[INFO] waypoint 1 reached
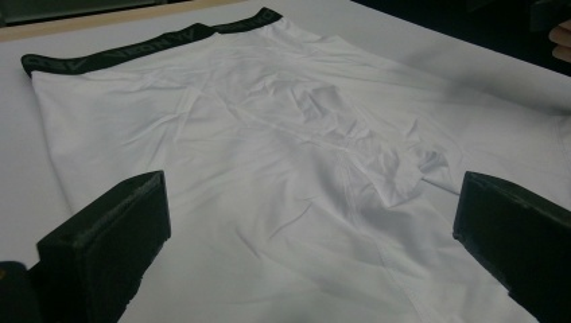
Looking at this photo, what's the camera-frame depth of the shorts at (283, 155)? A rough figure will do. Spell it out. nine inches
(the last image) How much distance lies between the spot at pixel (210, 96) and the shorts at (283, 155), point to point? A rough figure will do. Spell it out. four inches
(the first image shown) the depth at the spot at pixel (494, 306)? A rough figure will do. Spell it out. six inches
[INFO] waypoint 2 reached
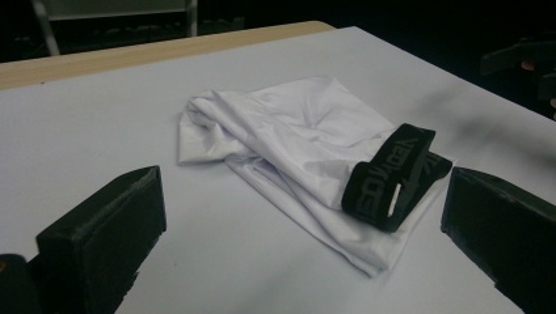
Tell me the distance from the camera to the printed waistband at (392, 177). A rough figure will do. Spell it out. nine inches
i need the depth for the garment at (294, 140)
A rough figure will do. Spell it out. eleven inches
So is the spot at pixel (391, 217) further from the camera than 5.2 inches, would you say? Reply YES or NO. YES
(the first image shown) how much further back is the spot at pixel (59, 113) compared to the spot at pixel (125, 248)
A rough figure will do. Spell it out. six inches
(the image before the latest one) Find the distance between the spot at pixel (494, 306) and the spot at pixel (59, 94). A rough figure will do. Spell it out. fourteen inches
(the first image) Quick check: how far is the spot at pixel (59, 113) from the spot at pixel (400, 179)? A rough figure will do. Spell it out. eleven inches
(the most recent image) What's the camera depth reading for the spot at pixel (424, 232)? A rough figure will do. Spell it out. nine inches
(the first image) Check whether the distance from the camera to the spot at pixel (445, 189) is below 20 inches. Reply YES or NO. YES
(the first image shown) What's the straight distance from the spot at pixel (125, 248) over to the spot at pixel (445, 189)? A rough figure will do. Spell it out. nine inches
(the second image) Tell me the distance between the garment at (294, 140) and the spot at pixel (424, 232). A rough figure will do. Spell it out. six inches
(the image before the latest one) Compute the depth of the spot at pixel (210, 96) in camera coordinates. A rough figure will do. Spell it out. eleven inches
